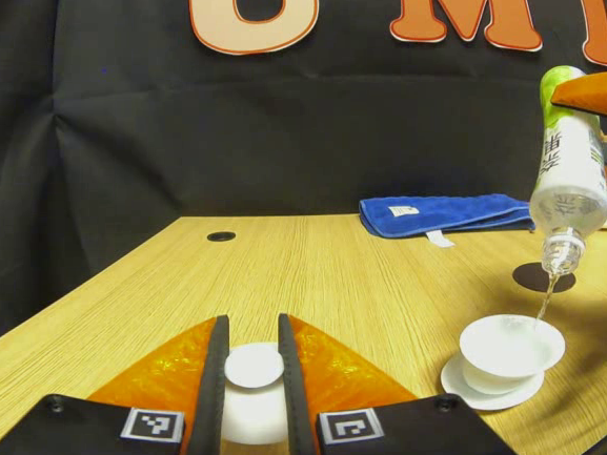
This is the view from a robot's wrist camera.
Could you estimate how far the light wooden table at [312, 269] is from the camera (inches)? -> 19.7
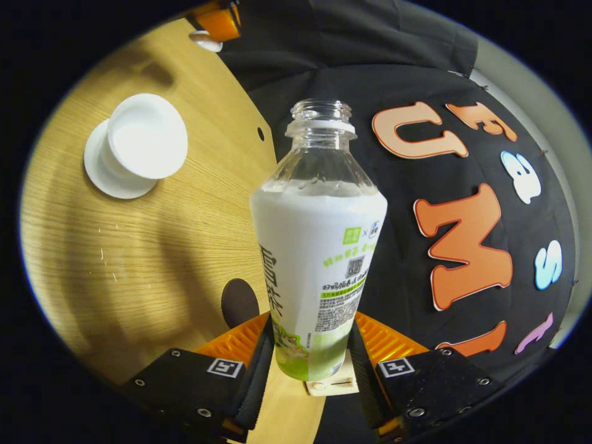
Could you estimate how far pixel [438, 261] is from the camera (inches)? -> 16.5
